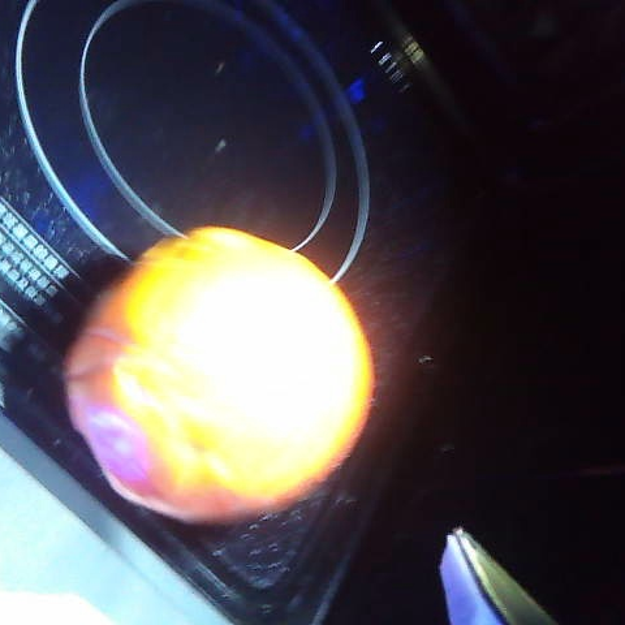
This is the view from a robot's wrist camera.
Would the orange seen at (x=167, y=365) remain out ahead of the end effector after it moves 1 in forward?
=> yes
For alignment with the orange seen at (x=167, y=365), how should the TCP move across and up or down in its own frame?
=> Move 0.6 in to the left and 0.1 in up to align with the orange seen at (x=167, y=365).
